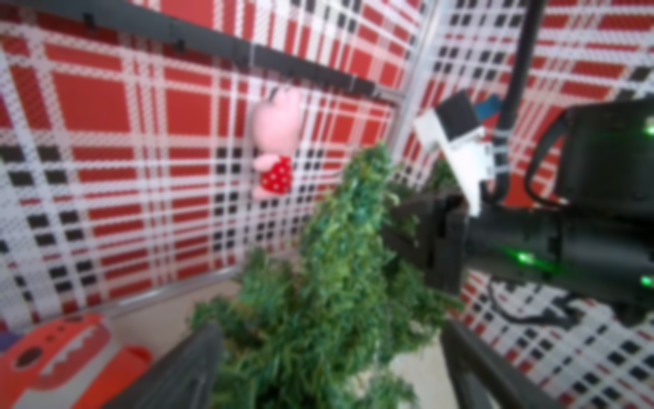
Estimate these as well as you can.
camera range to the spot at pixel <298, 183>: 636 millimeters
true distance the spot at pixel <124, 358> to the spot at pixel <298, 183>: 450 millimeters
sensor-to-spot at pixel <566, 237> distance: 153 millimeters
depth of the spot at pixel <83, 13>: 247 millimeters
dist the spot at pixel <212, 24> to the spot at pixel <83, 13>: 147 millimeters
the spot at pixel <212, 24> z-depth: 349 millimeters
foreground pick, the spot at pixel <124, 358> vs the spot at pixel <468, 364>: the spot at pixel <468, 364>
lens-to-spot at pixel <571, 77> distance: 449 millimeters
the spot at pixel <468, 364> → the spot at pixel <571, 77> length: 629 millimeters
